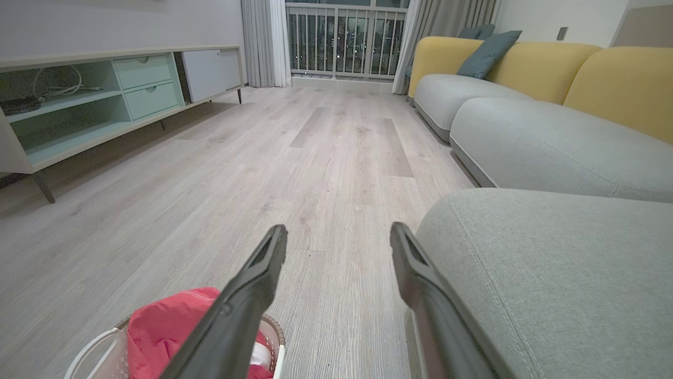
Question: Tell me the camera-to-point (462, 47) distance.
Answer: about 2.65 m

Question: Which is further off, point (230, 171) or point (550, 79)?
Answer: point (550, 79)

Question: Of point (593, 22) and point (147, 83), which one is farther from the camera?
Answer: point (593, 22)

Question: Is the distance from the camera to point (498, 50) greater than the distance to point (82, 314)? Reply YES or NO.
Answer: YES

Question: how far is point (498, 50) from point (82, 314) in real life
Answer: about 3.04 m

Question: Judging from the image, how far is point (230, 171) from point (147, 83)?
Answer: about 0.72 m

